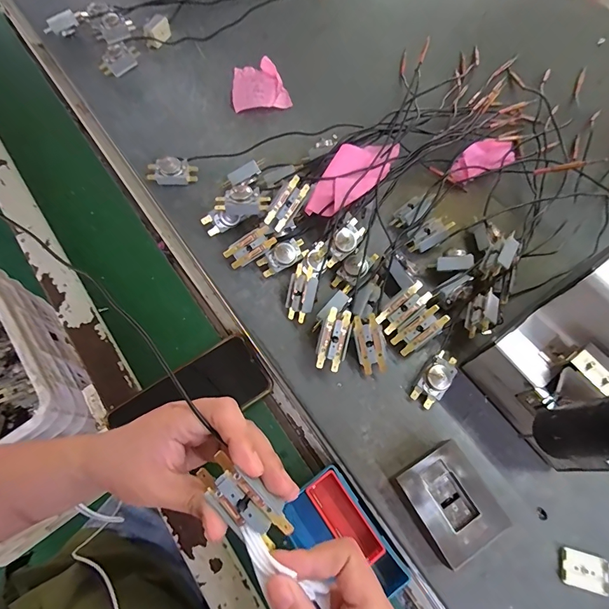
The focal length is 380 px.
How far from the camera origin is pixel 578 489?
0.358m

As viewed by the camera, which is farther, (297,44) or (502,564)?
(297,44)

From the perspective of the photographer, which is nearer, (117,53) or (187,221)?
(187,221)

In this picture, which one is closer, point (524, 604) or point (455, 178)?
point (524, 604)

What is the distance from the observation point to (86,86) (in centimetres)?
54.7

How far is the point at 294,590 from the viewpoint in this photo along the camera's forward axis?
7.69 inches

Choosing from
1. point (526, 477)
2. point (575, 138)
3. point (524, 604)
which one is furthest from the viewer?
point (575, 138)

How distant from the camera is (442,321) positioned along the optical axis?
39.0 centimetres

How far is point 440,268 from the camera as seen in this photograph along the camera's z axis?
0.425 meters

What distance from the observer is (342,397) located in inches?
15.26

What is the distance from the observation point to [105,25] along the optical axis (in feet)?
1.842

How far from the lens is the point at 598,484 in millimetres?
358

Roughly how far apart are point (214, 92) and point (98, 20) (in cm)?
20.6

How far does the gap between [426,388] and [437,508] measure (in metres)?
0.105

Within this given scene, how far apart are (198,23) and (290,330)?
53.0cm

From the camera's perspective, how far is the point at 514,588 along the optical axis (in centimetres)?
32.5

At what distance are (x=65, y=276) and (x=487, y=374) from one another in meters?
0.477

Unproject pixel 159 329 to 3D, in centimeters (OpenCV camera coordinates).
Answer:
(-17.1, 3.0, 45.0)

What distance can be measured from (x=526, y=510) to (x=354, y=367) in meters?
0.201

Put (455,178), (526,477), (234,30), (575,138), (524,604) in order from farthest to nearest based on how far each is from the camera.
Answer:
(234,30)
(575,138)
(455,178)
(526,477)
(524,604)

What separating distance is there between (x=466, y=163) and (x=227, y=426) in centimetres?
41.8

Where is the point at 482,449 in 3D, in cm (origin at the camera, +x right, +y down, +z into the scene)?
(17.3, 14.1, 37.3)

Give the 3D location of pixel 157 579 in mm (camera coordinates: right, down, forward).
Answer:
(-157, 294, 409)
